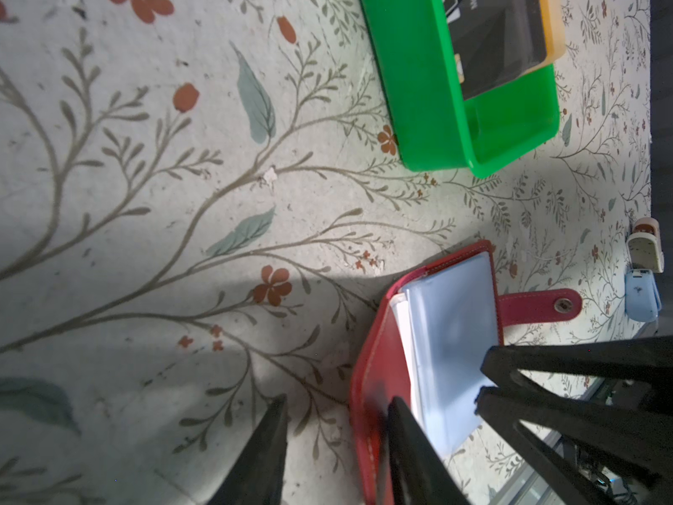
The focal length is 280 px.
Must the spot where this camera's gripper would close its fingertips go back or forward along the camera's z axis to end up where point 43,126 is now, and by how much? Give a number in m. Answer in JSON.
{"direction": "back", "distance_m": 0.019}

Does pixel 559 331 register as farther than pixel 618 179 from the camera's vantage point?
No

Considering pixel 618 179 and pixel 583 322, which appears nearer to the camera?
pixel 583 322

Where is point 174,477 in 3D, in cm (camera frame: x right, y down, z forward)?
(-5.4, 7.0, 9.3)

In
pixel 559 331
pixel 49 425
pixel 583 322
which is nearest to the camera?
pixel 49 425

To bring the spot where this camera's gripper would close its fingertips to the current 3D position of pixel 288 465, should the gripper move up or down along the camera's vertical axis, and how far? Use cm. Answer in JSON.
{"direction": "down", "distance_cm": 3.0}

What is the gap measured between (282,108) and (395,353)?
10.7 cm

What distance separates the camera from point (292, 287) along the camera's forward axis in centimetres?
11.5

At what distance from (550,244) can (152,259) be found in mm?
294

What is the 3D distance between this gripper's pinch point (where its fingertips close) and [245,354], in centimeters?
3.8

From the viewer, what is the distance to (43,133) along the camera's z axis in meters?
0.075

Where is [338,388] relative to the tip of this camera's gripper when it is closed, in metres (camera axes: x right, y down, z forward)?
(0.002, 0.007, 0.034)

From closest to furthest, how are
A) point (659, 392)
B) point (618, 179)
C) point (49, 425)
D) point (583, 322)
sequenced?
point (49, 425)
point (659, 392)
point (583, 322)
point (618, 179)

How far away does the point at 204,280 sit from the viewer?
97 millimetres

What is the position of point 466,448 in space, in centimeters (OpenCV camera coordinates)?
(8.5, 12.0, 18.5)

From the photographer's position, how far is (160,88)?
8.9 centimetres

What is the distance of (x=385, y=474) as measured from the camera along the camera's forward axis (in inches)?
3.44

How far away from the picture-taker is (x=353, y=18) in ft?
0.422

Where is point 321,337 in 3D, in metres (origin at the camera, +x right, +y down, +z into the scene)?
(-0.006, 0.035, 0.123)

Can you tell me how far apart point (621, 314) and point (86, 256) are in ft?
1.756

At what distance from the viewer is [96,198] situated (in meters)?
0.081

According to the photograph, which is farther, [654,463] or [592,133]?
[592,133]

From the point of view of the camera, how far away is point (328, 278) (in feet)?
0.408

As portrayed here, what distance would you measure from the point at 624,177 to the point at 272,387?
489 millimetres

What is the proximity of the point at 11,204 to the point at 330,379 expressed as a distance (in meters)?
0.116

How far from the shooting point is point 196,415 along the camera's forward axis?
3.81 inches

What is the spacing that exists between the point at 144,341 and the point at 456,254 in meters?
0.153
